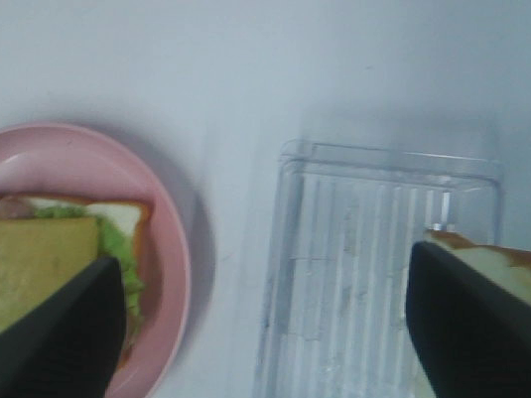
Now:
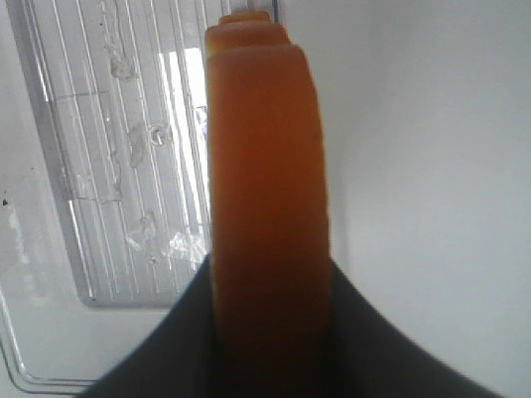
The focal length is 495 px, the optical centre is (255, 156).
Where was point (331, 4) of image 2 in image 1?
[493, 239]
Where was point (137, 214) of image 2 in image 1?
[330, 354]
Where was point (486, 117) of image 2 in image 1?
out of view
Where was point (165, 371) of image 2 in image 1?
on the gripper
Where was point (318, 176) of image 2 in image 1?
moved
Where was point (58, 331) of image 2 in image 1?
out of view
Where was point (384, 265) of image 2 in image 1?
out of view
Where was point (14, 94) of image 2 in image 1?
[268, 250]
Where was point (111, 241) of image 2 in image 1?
[304, 372]
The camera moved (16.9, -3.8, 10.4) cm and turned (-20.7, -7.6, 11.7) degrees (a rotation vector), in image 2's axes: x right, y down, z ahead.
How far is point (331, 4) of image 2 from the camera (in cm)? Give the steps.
Same point in image 1: (493, 239)
Lens distortion: small
Without the rotation = (493, 239) rotated by (20.7, 7.6, -11.7) degrees = (581, -5)
Disparity in x = 581 − 331 = 250 px
Pixels from centre = 581 − 255 = 326 px
Depth = (focal length × move right − pixels from centre × move ahead) / disparity = (495 × 16.9 − 326 × 10.4) / 250 = (8365.5 − 3390.4) / 250 = 4975.1 / 250 = 19.9 cm
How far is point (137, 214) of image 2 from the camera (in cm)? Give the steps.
Same point in image 1: (330, 354)
Lens distortion: small
Without the rotation = (330, 354) rotated by (20.7, 7.6, -11.7) degrees = (412, 145)
Disparity in x = 412 − 137 = 275 px
Pixels from centre = 412 − 255 = 157 px
Depth = (focal length × move right − pixels from centre × move ahead) / disparity = (495 × 16.9 − 157 × 10.4) / 275 = (8365.5 − 1632.8) / 275 = 6732.7 / 275 = 24.5 cm
